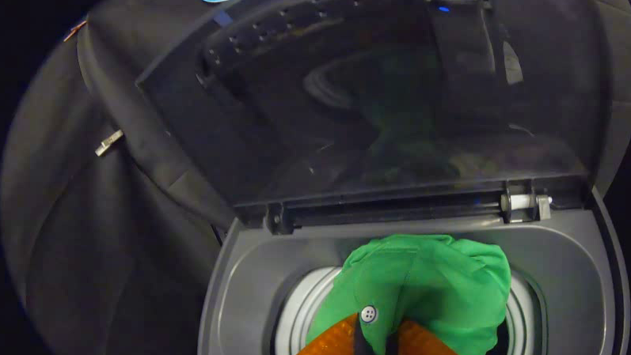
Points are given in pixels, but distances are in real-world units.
Tell me how far it is between point (271, 122) and point (255, 350). No need to be exact.

approx. 238 mm

I want the one farther from the camera, point (252, 242) or point (279, 59).

point (252, 242)

checking depth order, point (245, 151) or point (389, 335) nearer the camera?

point (389, 335)

Is point (271, 122) farther from the camera than point (409, 104)? Yes or no?

yes

What distance separates point (245, 151) from point (409, 104)? No need to be exact.

approx. 136 mm

